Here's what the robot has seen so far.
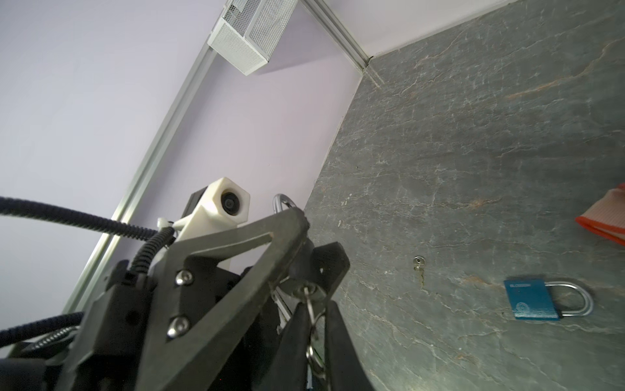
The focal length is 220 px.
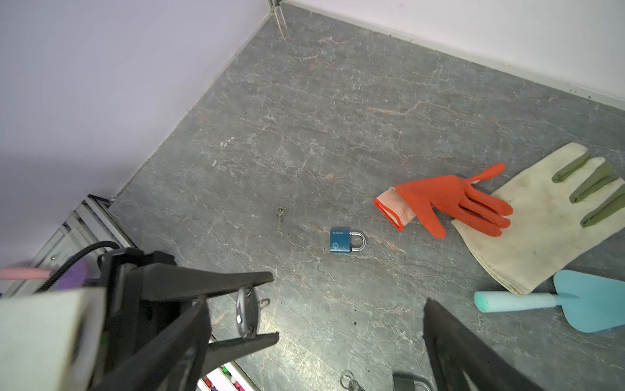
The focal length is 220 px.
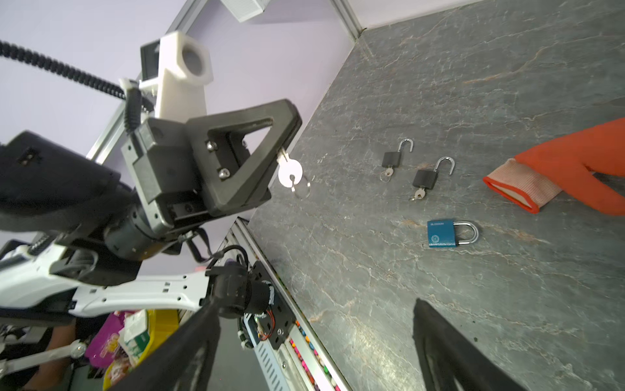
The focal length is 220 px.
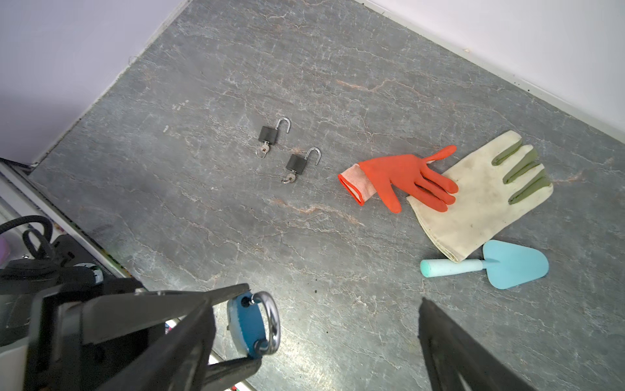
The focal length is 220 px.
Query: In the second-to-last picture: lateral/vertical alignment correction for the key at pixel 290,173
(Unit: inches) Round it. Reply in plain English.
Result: For the TCP to aim directly at the key at pixel 290,173, the required in-plane correction is 1 in left and 1 in up.
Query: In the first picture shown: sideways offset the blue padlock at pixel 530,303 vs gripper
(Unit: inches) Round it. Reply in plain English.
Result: Relative to the jaws, the side-to-side position of the blue padlock at pixel 530,303 is 9 in right.
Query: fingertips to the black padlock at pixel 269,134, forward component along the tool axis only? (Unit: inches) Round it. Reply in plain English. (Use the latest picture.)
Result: Along where the gripper points, the separation between its tips and the black padlock at pixel 269,134 is 14 in.
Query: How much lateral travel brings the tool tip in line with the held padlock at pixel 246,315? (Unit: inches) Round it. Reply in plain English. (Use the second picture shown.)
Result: The side offset from the fingertips to the held padlock at pixel 246,315 works out to 2 in left.
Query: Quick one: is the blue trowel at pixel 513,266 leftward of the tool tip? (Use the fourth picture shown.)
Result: nope
